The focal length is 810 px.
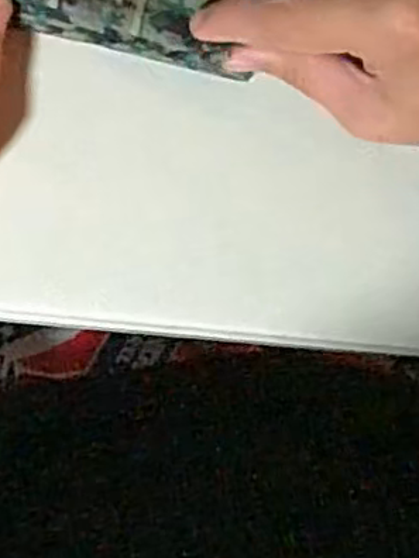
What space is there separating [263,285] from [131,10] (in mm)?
126

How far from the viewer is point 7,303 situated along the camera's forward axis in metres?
0.348

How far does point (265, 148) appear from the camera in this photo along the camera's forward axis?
0.348 m

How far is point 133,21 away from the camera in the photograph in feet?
1.028

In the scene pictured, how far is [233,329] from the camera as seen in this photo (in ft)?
1.171

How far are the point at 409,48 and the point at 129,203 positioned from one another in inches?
5.65

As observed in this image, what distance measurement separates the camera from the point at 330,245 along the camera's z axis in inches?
13.79

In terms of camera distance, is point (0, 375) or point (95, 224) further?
point (0, 375)

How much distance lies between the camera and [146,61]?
0.334 meters

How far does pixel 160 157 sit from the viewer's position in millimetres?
349

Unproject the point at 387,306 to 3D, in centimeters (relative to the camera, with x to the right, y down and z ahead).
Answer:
(7.8, 1.2, 34.9)

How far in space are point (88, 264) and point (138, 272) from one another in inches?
0.86

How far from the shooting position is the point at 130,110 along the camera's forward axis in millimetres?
345

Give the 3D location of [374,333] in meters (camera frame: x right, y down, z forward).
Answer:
(0.073, 0.023, 0.352)

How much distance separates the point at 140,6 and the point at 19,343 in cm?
26.4

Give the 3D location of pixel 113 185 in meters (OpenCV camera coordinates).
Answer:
(-0.040, -0.041, 0.350)

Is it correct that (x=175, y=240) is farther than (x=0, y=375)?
No

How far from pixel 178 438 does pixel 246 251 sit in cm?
18.7

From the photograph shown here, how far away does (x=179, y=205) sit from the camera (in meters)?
0.353
